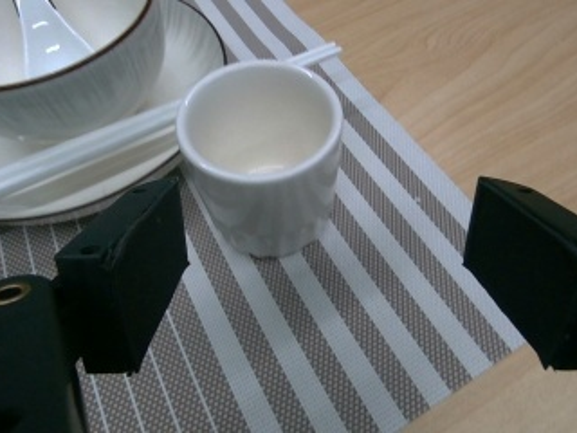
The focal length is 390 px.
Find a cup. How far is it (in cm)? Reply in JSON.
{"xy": [260, 152], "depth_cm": 20.0}
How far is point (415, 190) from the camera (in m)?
0.215
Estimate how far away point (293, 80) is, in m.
0.167
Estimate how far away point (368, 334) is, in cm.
17.5
